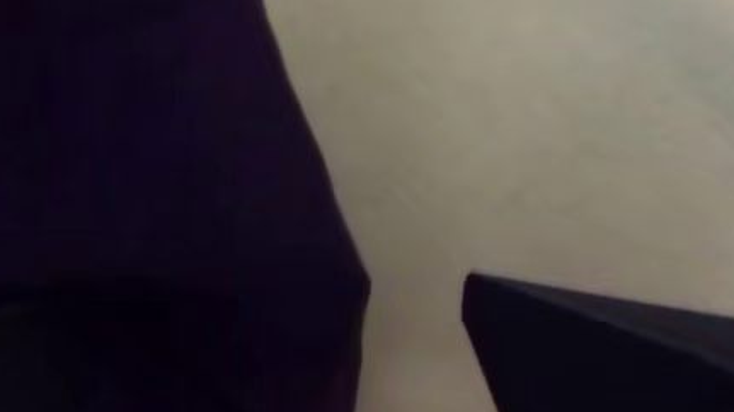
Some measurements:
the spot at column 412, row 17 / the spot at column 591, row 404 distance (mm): 216
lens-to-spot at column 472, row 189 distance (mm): 211
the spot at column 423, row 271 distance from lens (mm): 194
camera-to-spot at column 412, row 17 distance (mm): 257
